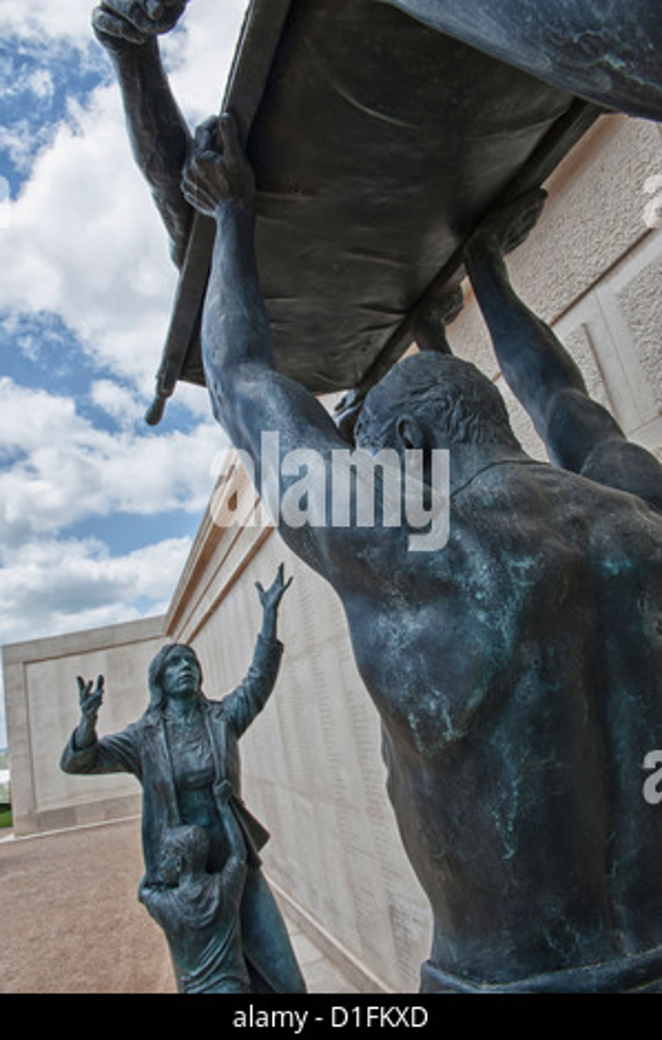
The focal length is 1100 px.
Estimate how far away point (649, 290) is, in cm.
335.3
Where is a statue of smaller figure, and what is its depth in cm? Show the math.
Pixel: (198, 791)
Endpoints: (171, 645), (251, 990)
Size in the image = √((251 − 171)² + (990 − 645)²) = 354 px
Real size ≈ 150.0 cm
Depth = focal length × real size / size in the image = 1100 × 150.0 / 354 = 466.1 cm
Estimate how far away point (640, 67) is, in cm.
141.2
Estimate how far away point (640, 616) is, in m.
2.038
